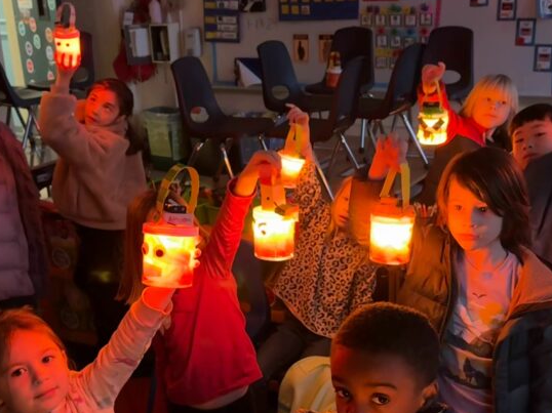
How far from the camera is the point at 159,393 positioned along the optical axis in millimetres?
2503

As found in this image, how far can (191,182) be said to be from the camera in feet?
5.74

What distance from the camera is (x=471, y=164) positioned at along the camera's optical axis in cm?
199

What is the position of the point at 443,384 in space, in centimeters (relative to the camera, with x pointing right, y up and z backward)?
(46, -49, -222)

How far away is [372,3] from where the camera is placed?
6519 mm

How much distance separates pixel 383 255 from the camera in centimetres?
204

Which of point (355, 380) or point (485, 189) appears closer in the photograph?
point (355, 380)

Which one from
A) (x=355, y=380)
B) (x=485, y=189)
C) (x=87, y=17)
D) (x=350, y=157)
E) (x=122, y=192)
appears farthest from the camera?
(x=87, y=17)

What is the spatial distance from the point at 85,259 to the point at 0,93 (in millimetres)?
3586

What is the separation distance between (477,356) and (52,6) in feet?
22.4

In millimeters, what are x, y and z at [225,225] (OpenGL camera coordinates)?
(-135, -52, -2133)

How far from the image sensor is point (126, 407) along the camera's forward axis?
3638mm

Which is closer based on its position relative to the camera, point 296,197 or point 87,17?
point 296,197

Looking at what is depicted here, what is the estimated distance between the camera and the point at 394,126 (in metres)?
6.16

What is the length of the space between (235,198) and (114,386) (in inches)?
22.5

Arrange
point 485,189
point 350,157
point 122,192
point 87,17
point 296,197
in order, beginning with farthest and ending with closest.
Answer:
point 87,17 > point 350,157 > point 122,192 > point 296,197 > point 485,189

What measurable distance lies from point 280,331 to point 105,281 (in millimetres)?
868

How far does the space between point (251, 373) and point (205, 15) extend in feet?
18.1

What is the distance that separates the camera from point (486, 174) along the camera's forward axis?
1.97 meters

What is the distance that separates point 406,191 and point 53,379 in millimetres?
924

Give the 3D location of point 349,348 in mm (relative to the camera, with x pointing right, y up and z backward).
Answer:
(116, -226, -1272)

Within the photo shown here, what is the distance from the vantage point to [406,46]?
6233mm

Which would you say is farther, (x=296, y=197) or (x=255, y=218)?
(x=296, y=197)
